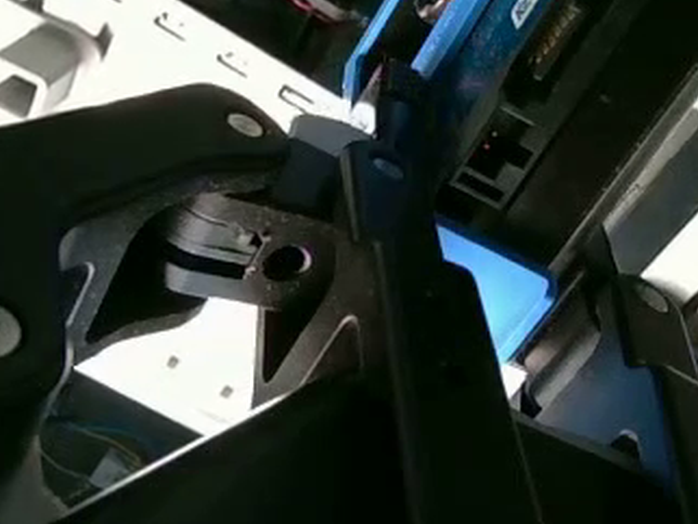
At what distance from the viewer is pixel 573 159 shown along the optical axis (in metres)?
0.128

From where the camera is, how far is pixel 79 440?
1.840 metres

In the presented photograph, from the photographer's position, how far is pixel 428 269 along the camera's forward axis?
3.87 inches

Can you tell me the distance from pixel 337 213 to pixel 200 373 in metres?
0.482

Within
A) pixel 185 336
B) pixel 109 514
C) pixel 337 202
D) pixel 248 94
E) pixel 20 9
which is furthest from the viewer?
pixel 185 336

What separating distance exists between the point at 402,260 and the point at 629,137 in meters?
0.049

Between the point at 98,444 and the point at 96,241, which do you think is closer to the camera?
the point at 96,241

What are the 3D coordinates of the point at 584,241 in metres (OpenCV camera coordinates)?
(0.037, -0.003, 0.134)

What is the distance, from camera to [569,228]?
13.3cm

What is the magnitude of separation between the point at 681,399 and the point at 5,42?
1.477 feet

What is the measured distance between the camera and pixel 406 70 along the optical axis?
15.7cm

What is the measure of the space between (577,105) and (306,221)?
45 millimetres

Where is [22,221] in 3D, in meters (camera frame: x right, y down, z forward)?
(-0.030, -0.004, 0.082)

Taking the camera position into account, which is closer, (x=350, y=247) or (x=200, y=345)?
(x=350, y=247)

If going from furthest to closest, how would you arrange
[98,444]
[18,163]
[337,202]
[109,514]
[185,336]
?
1. [98,444]
2. [185,336]
3. [337,202]
4. [18,163]
5. [109,514]

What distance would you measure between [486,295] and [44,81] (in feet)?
1.178

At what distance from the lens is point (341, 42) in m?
0.282

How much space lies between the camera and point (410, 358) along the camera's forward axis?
84 millimetres

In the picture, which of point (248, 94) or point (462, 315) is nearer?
point (462, 315)

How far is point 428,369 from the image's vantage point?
84 mm

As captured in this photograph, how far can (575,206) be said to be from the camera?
0.430 feet

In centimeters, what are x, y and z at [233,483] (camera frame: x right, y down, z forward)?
(-0.9, 1.8, 7.2)

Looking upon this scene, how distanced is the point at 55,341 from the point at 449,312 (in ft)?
0.132
